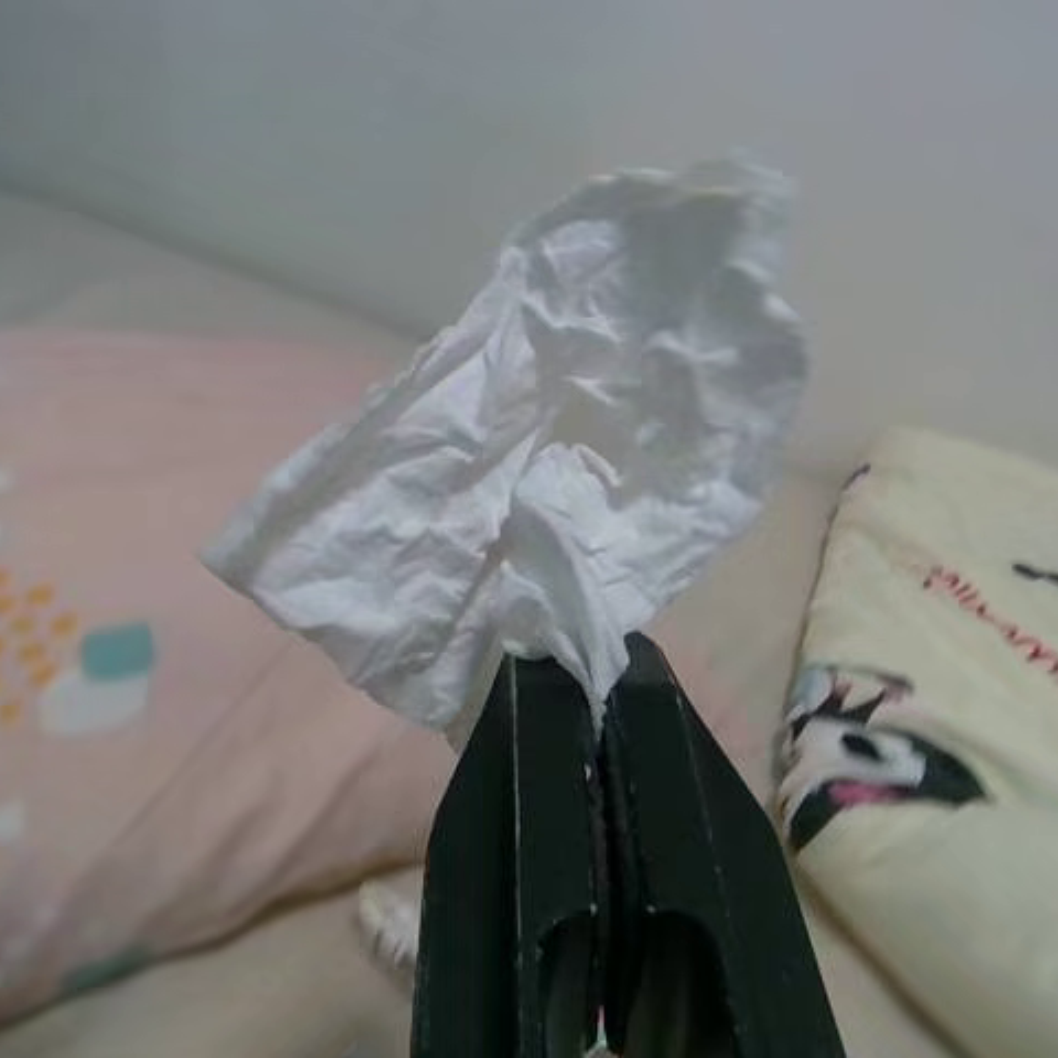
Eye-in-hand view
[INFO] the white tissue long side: 7.9 cm
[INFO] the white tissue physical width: 4.5 cm
